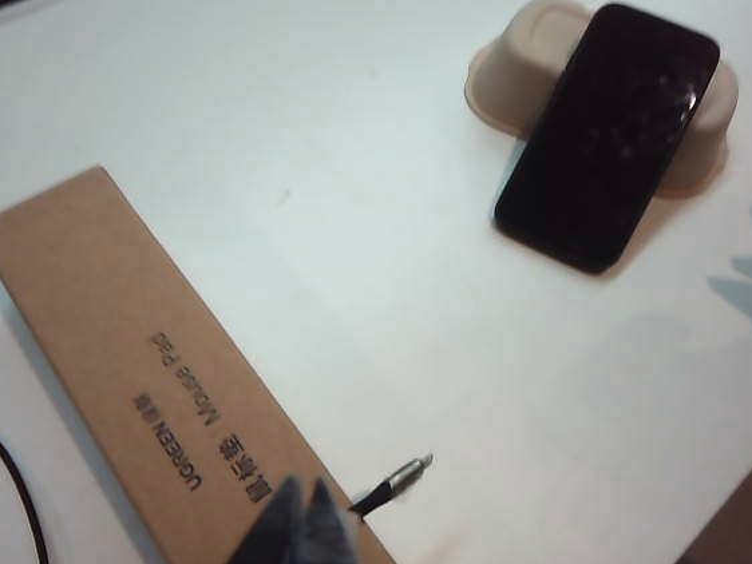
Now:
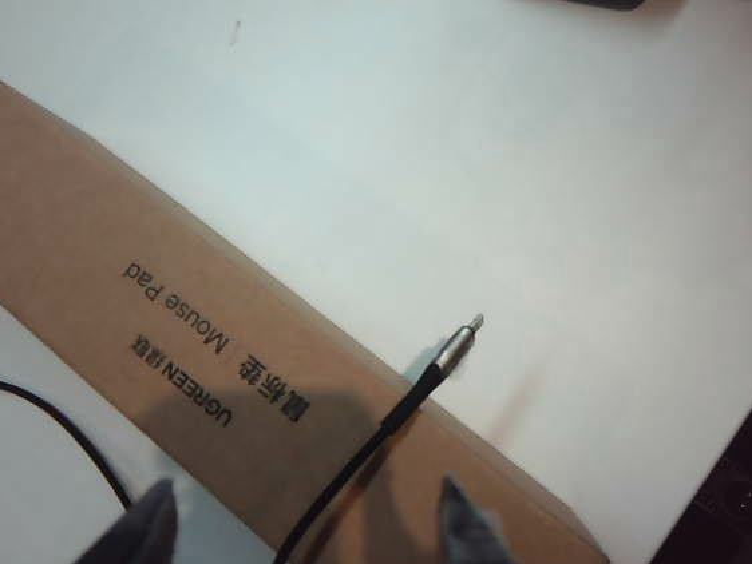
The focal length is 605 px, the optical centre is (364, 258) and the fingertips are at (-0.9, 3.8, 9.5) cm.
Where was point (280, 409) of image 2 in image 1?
[245, 488]
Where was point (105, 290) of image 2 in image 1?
[129, 348]
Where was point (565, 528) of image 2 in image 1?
out of view
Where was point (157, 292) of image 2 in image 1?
[173, 361]
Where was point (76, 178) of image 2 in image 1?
[138, 256]
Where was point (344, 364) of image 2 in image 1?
[311, 463]
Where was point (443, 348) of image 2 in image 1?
[397, 472]
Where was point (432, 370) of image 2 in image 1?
[383, 489]
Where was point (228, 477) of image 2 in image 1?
[179, 538]
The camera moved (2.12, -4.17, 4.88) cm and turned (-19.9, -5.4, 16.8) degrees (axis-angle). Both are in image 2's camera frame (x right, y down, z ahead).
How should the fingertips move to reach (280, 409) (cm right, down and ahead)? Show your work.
Match in image 1: (245, 488)
Lens distortion: small
With the camera's turn undone = (245, 488) rotated by (19.9, 5.4, -16.8) degrees = (346, 283)
Disparity in y = 283 - 409 = -126 px
Pixels from centre = 283 - 258 = 25 px
Depth = (focal length · move down - pixels from centre · move ahead) / disparity = (605 · (-4.17) - 25 · 4.88) / (-126) = (-2522.85 - 122) / (-126) = -2644.85 / (-126) = 21.0 cm
Right of the camera = (x - centre x) · depth / focal length = (280 - 364) · 21.0 / 605 = -2.9 cm
Down from the camera = (y - centre y) · depth / focal length = (409 - 258) · 21.0 / 605 = 5.2 cm
Offset = (right, down, depth) - fingertips = (-2.9, 5.2, 21.0) - (-0.9, 3.8, 9.5) = (-2.0, 1.4, 11.5) cm
Would the fingertips close on that exact spot? no
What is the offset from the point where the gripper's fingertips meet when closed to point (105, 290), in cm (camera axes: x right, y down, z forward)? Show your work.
Match in image 1: (129, 348)
Lens distortion: small
With the camera's turn undone = (129, 348) rotated by (19.9, 5.4, -16.8) degrees = (198, 193)
Disparity in y = 193 - 290 = -97 px
Pixels from centre = 193 - 258 = -65 px
Depth = (focal length · move down - pixels from centre · move ahead) / disparity = (605 · (-4.17) - (-65) · 4.88) / (-97) = (-2522.85 - (-317.2)) / (-97) = -2205.65 / (-97) = 22.7 cm
Right of the camera = (x - centre x) · depth / focal length = (105 - 364) · 22.7 / 605 = -9.7 cm
Down from the camera = (y - centre y) · depth / focal length = (290 - 258) · 22.7 / 605 = 1.2 cm
Offset = (right, down, depth) - fingertips = (-9.7, 1.2, 22.7) - (-0.9, 3.8, 9.5) = (-8.8, -2.6, 13.2) cm
Would the fingertips close on that exact spot? no
